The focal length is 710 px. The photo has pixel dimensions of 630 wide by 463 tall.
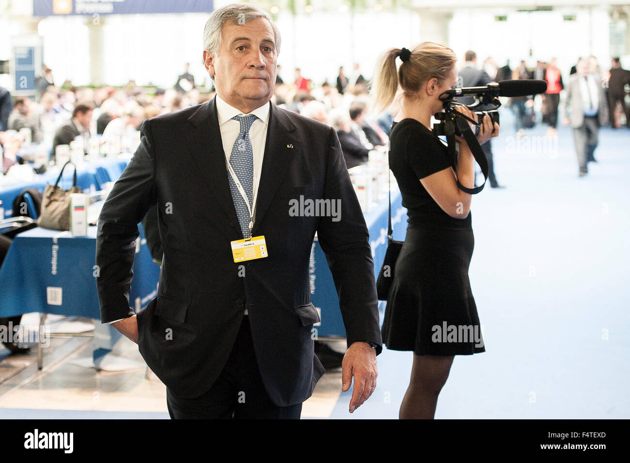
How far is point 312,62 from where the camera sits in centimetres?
2520

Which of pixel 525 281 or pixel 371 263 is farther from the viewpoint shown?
pixel 525 281

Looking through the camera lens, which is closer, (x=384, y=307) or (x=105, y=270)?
(x=105, y=270)

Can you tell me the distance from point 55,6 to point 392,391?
1051 centimetres

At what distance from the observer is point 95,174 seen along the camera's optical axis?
6.39 meters

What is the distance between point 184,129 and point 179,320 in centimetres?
45

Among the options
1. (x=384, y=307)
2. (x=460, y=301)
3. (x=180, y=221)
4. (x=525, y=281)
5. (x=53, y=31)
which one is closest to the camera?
(x=180, y=221)

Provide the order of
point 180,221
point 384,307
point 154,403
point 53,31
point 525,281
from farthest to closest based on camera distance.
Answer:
1. point 53,31
2. point 525,281
3. point 384,307
4. point 154,403
5. point 180,221

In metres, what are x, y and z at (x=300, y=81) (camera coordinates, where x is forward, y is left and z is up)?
(19.02, 0.39, 4.00)

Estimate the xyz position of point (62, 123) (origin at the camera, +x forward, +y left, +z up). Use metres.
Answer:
(7.59, 2.69, 1.15)

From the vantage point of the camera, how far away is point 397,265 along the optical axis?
7.74 feet

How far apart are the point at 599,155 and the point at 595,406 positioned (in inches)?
415

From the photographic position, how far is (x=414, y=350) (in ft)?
7.49

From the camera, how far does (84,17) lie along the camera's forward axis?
12.0 metres

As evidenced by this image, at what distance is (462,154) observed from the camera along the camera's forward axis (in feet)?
7.50

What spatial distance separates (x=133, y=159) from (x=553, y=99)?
50.7ft

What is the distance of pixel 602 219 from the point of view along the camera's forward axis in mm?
7879

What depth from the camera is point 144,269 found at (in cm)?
403

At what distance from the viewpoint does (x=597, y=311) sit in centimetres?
499

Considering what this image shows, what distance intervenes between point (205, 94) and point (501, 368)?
20.5 ft

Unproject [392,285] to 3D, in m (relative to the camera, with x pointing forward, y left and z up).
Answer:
(2.38, -0.26, -0.18)

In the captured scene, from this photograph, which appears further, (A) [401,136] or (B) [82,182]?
(B) [82,182]

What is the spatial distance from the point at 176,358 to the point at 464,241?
1044 millimetres
